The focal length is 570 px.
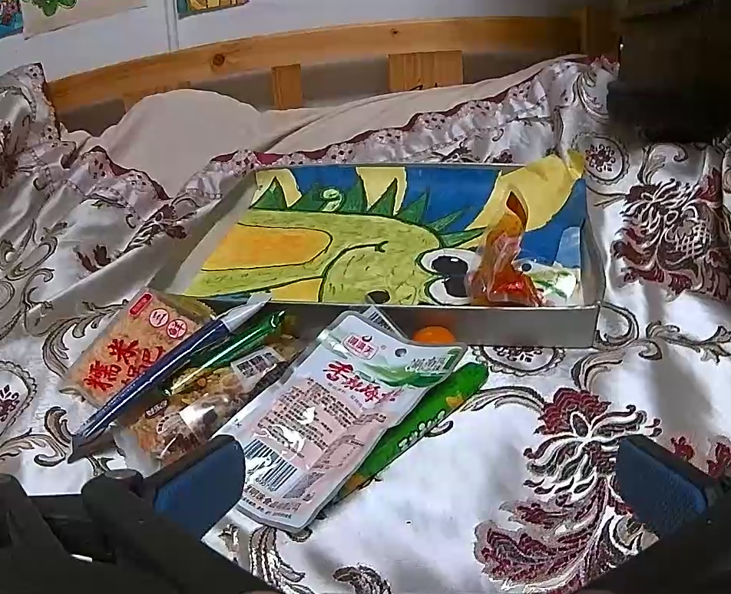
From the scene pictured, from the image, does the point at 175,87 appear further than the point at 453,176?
Yes

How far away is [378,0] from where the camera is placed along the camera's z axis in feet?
2.906

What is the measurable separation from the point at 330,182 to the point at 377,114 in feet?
0.799

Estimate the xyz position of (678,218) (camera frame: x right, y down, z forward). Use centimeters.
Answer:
(27.4, -7.1, 45.0)

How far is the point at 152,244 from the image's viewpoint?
1.860 ft

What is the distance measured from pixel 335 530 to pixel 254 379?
0.124 meters

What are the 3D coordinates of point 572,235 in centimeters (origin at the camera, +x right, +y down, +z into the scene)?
(17.9, -5.5, 47.7)

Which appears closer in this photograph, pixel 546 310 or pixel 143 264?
pixel 546 310

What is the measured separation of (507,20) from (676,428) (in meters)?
0.781

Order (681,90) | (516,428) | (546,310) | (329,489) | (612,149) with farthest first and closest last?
(612,149) → (681,90) → (546,310) → (516,428) → (329,489)

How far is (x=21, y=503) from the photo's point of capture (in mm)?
75

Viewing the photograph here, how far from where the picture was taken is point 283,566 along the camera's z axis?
9.89 inches

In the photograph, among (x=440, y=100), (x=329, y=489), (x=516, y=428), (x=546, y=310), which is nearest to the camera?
(x=329, y=489)

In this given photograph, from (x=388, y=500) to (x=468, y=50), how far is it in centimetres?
79.4

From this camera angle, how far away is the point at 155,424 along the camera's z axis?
1.090 feet

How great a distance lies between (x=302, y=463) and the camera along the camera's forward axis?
1.016 ft

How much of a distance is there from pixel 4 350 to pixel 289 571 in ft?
1.020

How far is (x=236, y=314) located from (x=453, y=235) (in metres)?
0.241

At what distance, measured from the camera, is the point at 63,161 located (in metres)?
0.743

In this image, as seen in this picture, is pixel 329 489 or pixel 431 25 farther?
pixel 431 25

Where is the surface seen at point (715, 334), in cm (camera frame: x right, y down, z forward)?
(23.5, 2.5, 33.7)

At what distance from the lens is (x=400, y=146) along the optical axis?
75.5 centimetres

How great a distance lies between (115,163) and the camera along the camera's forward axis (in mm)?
762
